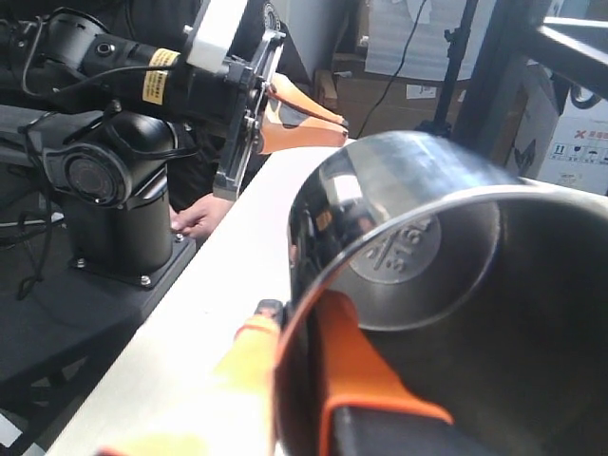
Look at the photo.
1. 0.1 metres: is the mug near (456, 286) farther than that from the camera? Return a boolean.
True
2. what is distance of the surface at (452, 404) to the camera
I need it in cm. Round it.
15 centimetres.
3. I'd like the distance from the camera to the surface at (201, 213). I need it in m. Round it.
0.63 metres.
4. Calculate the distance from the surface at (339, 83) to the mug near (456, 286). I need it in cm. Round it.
196 centimetres.
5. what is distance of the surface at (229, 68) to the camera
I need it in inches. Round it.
14 inches.
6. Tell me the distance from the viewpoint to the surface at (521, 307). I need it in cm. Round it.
15 centimetres.
